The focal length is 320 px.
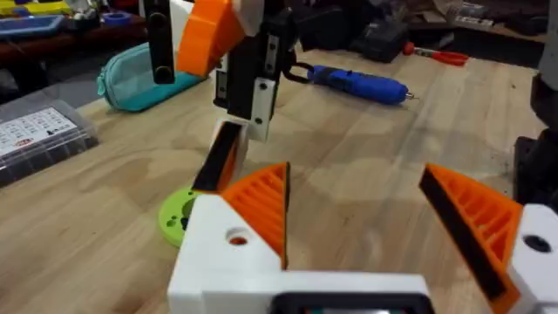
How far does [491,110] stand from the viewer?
609 mm

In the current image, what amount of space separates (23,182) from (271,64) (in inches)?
15.08

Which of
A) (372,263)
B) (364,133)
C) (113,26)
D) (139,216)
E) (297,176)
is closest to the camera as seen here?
(372,263)

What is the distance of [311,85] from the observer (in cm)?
68.4

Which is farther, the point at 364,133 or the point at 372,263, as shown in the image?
the point at 364,133

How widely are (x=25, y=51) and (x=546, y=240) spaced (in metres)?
1.529

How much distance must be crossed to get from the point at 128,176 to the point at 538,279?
44.7 cm

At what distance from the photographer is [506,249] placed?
0.112 m

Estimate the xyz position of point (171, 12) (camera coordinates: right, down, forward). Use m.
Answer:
(-0.117, -0.164, 0.352)

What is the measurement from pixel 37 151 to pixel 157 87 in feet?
0.766

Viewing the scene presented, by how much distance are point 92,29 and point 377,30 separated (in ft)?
3.951

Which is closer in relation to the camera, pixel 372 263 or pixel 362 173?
pixel 372 263

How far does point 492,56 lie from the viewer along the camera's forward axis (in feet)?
2.785

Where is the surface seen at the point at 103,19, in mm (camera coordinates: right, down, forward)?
(-782, -634, 1431)

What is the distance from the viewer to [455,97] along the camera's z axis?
0.651m

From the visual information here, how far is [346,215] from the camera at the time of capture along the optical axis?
1.281 ft

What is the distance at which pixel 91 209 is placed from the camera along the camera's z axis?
0.391m

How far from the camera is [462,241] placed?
0.131 m

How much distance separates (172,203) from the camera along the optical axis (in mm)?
372

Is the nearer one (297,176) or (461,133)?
(297,176)

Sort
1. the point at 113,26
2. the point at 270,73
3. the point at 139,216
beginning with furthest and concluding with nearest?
the point at 113,26 → the point at 139,216 → the point at 270,73

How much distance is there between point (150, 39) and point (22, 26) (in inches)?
49.00

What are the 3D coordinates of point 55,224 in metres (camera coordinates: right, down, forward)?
(-0.259, 0.075, 0.371)
